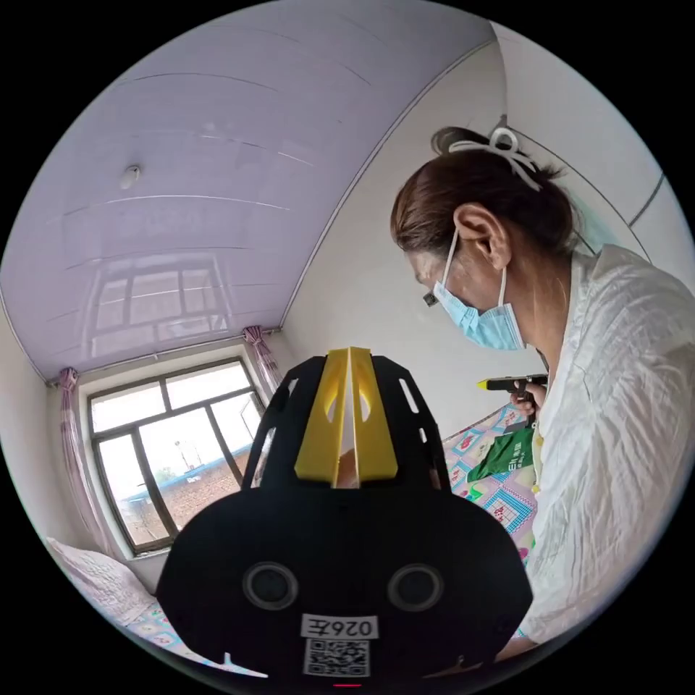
The distance from the camera to pixel <337, 305> is 2.28 metres.
The distance between the lens and pixel <382, 241> is 1.76 metres.
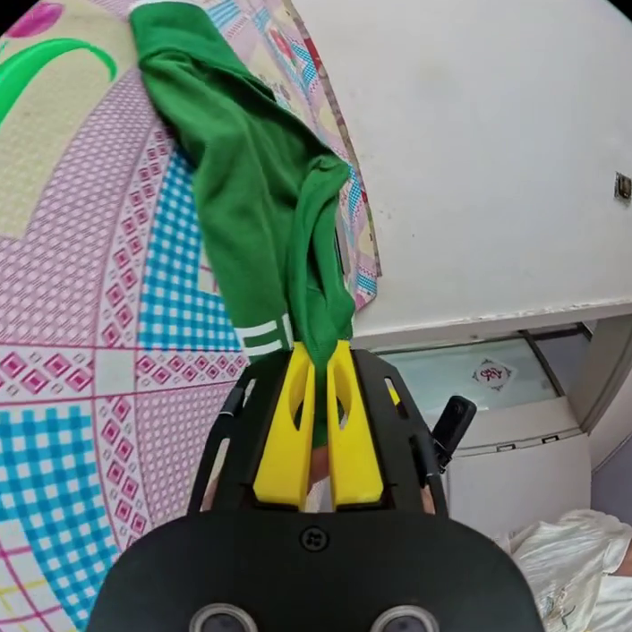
The distance from the camera to pixel <269, 519> is 0.04 metres.
The distance between the lens and pixel <411, 531> is 0.04 metres.
